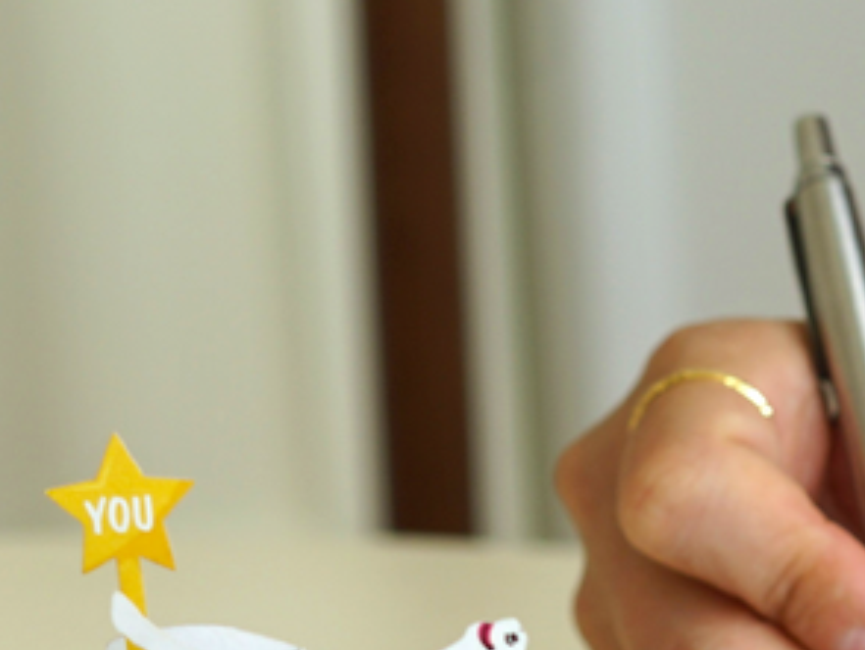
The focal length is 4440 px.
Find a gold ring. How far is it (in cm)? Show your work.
Pixel: (695, 375)
Opposite edges: (628, 407), (757, 389)
Size in the image = √((757 − 628)² + (407 − 389)²) = 130 px
True size ≈ 2.1 cm
Depth = focal length × true size / size in the image = 4440 × 2.1 / 130 = 71.7 cm
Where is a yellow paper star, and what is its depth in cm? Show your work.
Pixel: (122, 510)
Opposite edges: (48, 492), (166, 519)
Size in the image = √((166 − 48)² + (519 − 492)²) = 121 px
True size ≈ 1.5 cm
Depth = focal length × true size / size in the image = 4440 × 1.5 / 121 = 55.0 cm
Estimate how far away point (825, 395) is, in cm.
72.8
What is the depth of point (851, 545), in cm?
68.1
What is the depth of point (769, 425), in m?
0.72
